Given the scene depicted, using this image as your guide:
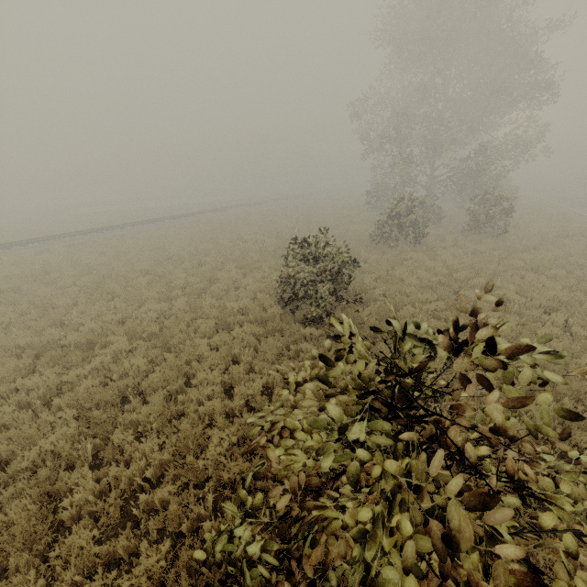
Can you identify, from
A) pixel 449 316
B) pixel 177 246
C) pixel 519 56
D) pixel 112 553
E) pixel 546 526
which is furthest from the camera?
pixel 519 56

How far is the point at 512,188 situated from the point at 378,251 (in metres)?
24.0

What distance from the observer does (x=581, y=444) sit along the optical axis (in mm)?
5000

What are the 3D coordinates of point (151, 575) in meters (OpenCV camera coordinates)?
(-1.80, 3.58, 3.73)

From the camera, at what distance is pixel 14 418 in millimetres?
6293

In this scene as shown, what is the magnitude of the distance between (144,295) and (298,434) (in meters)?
11.2

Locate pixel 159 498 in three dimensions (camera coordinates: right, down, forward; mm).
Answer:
(-2087, 3184, 4559)

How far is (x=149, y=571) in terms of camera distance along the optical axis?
12.4 ft

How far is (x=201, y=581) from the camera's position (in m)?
3.46

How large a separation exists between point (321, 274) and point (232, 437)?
16.8ft

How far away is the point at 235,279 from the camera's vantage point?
13688mm

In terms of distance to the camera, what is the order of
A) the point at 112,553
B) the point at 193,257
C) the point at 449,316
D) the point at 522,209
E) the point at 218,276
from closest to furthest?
the point at 112,553
the point at 449,316
the point at 218,276
the point at 193,257
the point at 522,209

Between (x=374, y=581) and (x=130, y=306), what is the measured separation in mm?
11792

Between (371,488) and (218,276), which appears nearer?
(371,488)

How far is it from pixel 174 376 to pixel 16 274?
1467 centimetres

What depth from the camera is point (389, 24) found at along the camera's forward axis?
76.1 ft

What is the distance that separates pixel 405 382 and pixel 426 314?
8.03 metres

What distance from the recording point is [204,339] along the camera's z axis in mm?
8727

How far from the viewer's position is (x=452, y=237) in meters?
18.9

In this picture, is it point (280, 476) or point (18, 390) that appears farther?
point (18, 390)

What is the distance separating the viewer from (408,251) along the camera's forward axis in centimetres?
1692

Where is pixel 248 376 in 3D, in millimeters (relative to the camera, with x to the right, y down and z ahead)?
(-1101, 2013, 7117)

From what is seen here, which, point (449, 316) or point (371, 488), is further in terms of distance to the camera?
point (449, 316)
